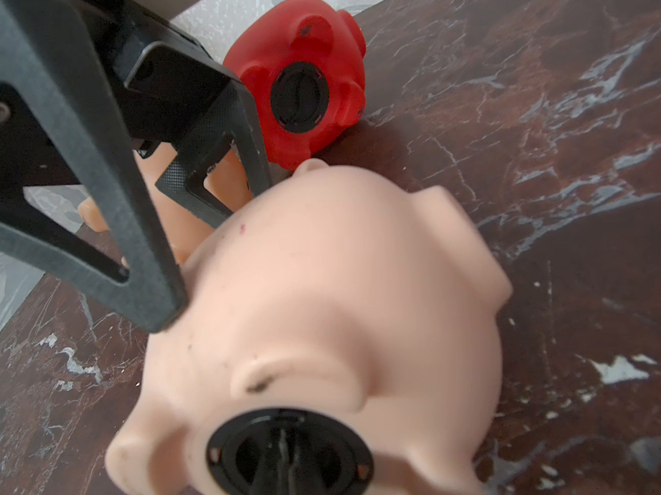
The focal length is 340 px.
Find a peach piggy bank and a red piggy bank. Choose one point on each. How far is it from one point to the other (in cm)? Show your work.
Peach piggy bank: pixel (351, 286), depth ~ 7.7 cm
Red piggy bank: pixel (293, 57), depth ~ 23.0 cm
Gap in the image plane ~ 12.9 cm
Depth gap = 23.0 - 7.7 = 15.3 cm
Distance = sqrt(gap in the image plane**2 + depth gap**2) = sqrt(12.9**2 + 15.3**2) = 20.0 cm
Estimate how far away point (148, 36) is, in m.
0.118
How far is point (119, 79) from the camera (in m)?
0.126
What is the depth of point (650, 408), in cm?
10.4
